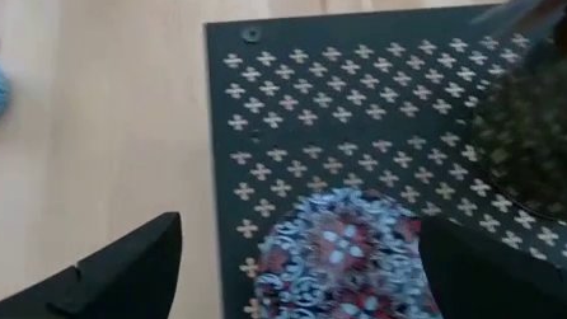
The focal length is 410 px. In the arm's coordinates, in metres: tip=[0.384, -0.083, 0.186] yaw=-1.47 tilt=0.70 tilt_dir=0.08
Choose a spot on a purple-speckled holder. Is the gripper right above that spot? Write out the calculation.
Purple-speckled holder: pixel (351, 286)
Where the gripper would land: (298, 246)
Gap right in the image ≈ 0.017 m
Gap up in the image ≈ -0.013 m
Image right, in the arm's axes = (cos(yaw), sin(yaw)) = (cos(-1.47), sin(-1.47)) = (0.101, -0.995)
Image up, in the arm's axes = (-sin(yaw), cos(yaw)) = (0.995, 0.101)
Move = gap right × image right + gap up × image up = 0.017 × (0.101, -0.995) + (-0.013) × (0.995, 0.101) = (-0.011, -0.018) m
New position = tip + move = (0.384, -0.083) + (-0.011, -0.018) = (0.373, -0.101) m
Distance to move = √((-0.011)² + (-0.018)²) = 0.021 m
Lined up (within 0.02 m)? 0.021 ≥ 0.02, so no
